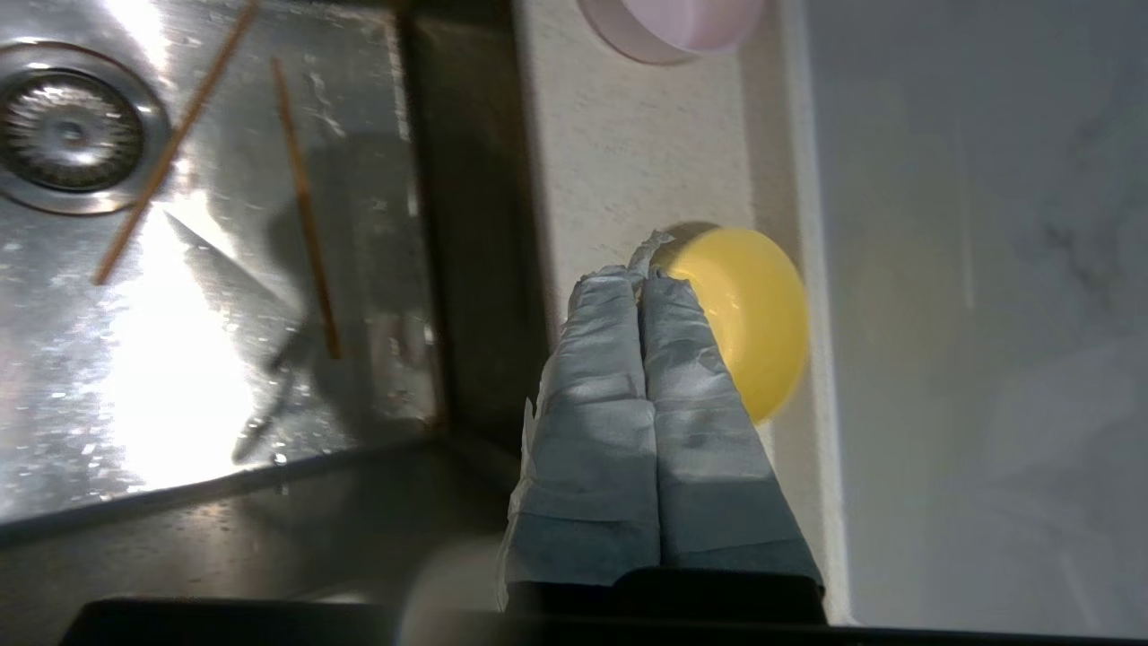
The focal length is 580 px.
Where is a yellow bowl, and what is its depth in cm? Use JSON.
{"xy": [758, 314], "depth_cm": 36.8}
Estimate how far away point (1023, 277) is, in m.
0.276
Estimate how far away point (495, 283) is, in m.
0.398
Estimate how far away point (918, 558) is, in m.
0.341
